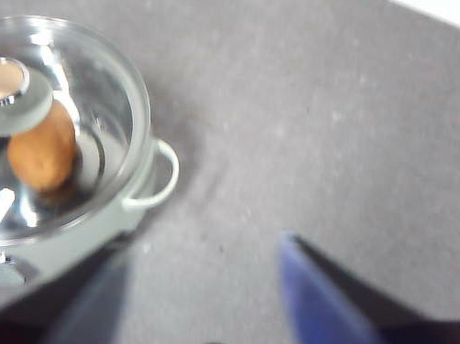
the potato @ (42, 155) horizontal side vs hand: Left.
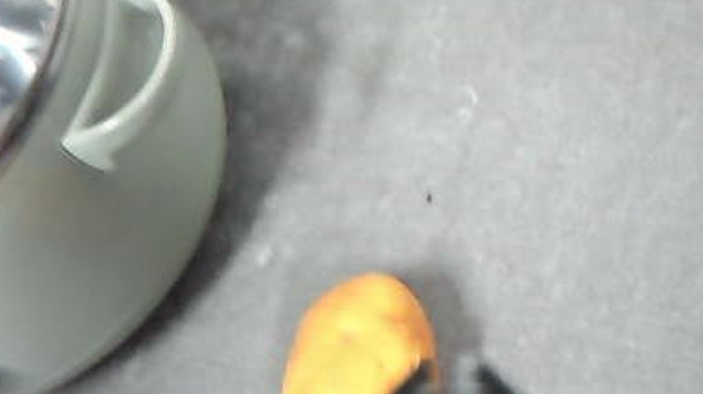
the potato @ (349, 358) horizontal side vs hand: Left.
